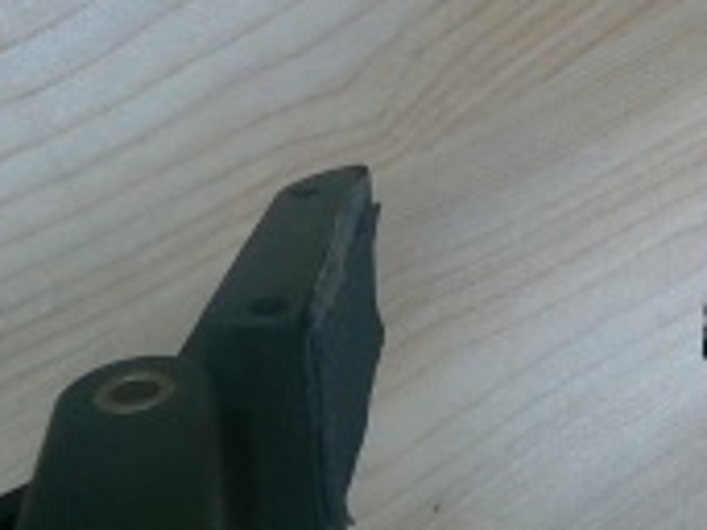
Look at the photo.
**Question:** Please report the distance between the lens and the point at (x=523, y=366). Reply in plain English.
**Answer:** I'd say 7 in.

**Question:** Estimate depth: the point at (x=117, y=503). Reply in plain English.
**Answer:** 3 in.

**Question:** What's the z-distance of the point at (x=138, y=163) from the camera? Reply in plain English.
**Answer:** Roughly 7 in.

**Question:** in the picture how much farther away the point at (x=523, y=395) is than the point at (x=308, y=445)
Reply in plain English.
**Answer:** Close to 4 in.

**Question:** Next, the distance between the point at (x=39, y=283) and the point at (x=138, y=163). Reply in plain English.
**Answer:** That's roughly 1 in.

